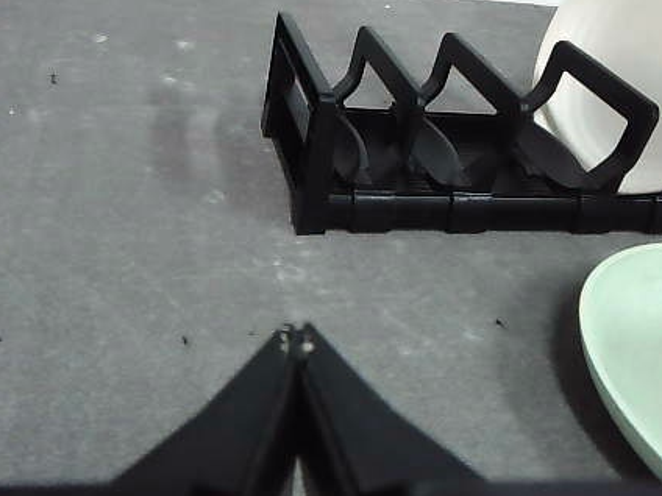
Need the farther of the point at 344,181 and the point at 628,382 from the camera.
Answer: point at 344,181
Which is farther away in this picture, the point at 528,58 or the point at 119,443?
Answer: point at 528,58
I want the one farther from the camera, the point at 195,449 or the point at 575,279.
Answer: point at 575,279
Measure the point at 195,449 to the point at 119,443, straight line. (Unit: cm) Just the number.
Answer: 17.4
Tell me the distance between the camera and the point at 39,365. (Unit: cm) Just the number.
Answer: 26.5
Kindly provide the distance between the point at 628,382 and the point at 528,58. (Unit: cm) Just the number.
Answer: 41.7
